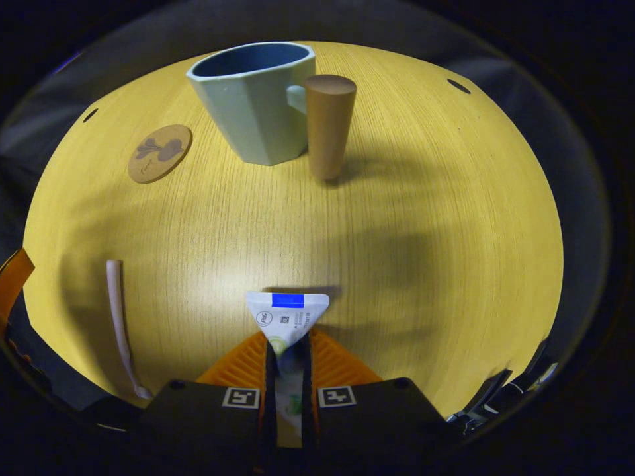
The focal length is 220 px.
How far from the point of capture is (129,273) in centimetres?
13.8

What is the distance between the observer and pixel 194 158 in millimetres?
168

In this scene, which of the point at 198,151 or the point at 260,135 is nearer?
the point at 260,135

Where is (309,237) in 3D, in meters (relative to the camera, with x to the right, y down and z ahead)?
(-0.006, 0.000, 0.158)

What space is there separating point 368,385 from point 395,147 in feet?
0.70

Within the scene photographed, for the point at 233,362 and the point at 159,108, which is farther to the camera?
the point at 159,108

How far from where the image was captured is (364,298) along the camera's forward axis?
0.15 m

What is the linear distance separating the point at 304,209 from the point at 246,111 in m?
0.09

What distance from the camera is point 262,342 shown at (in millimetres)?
108

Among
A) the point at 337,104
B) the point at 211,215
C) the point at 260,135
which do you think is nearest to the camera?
the point at 337,104

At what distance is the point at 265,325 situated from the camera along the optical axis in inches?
3.92

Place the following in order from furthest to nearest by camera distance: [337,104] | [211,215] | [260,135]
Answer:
[211,215] > [260,135] > [337,104]

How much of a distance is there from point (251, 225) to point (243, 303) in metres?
0.07

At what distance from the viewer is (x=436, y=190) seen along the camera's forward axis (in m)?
0.17

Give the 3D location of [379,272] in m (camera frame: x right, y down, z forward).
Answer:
(0.048, 0.029, 0.155)

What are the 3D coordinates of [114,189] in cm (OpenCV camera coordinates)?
(-23.2, -6.9, 15.3)

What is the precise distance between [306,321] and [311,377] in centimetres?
3.5

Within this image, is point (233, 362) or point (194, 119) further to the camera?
point (194, 119)

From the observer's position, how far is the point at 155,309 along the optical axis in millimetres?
135

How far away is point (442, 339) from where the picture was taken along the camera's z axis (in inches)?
5.72

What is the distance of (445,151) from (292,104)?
7.21 inches

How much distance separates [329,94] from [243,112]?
0.06 meters

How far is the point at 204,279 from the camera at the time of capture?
14.5 centimetres
